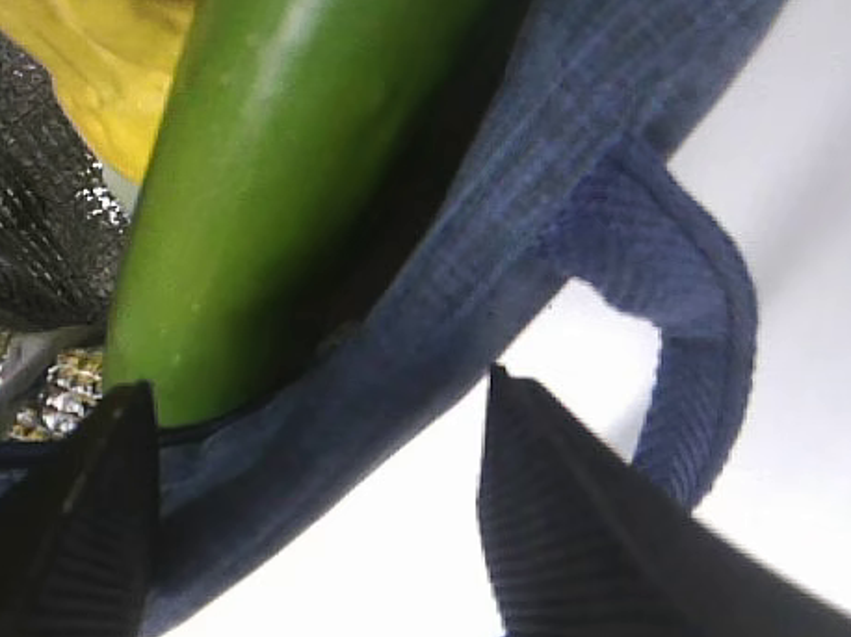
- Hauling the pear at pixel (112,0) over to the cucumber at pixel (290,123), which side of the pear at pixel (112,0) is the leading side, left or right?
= right
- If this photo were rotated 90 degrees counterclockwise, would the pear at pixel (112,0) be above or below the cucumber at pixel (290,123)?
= below
